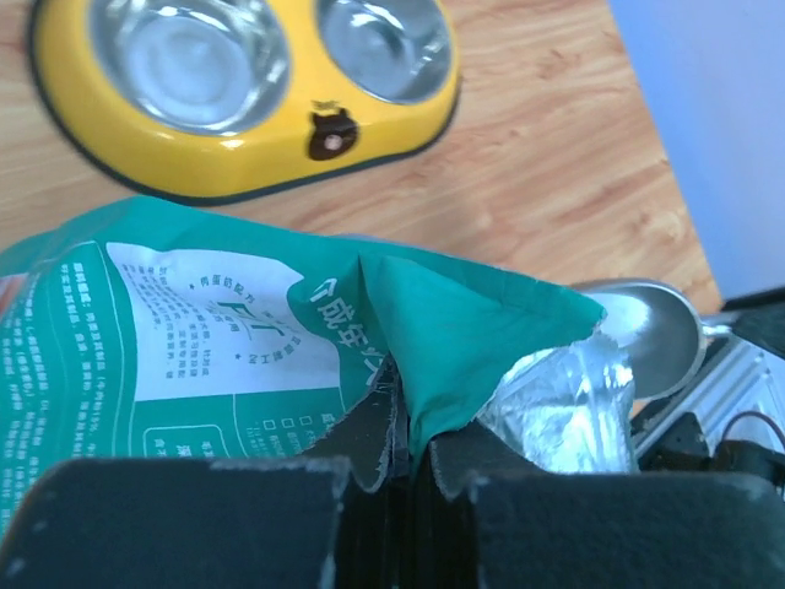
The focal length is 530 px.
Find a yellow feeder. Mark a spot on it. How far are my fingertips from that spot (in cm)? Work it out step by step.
Where the fingertips would meet: at (411, 361), depth ≈ 14.9 cm
Yellow feeder: at (225, 98), depth ≈ 42.0 cm
Forward = object depth - fingertip depth = 42.0 - 14.9 = 27.1 cm
Right of the fingertips ≈ -15.1 cm
Down from the fingertips ≈ -17.7 cm
Straight-line distance = √(forward² + right² + down²) = √(27.1² + (-15.1)² + (-17.7)²) = 35.7 cm
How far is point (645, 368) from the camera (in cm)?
32.3
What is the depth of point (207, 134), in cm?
38.8
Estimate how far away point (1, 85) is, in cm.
36.1
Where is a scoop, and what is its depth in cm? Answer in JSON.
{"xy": [654, 324], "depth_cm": 31.8}
